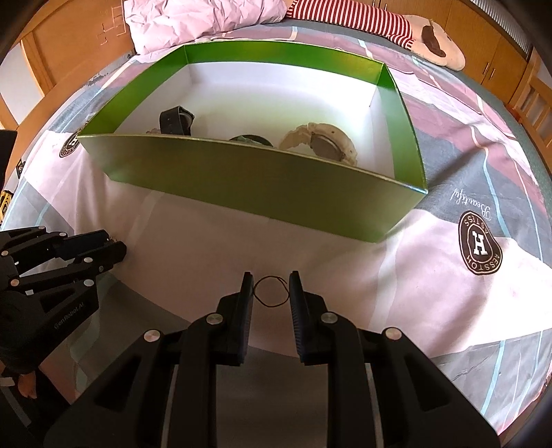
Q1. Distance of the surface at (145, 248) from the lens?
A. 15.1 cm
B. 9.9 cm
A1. A. 15.1 cm

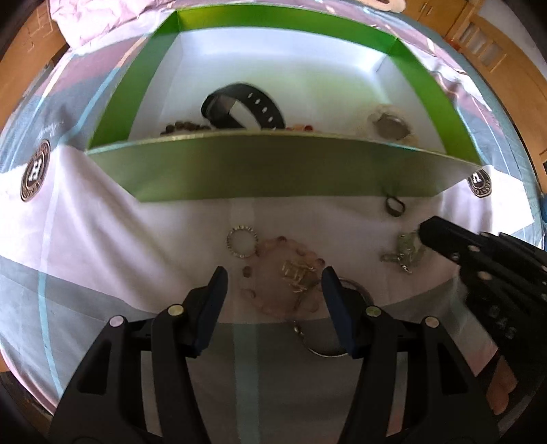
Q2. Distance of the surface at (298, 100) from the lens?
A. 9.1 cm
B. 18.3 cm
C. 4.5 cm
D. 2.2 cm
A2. B. 18.3 cm

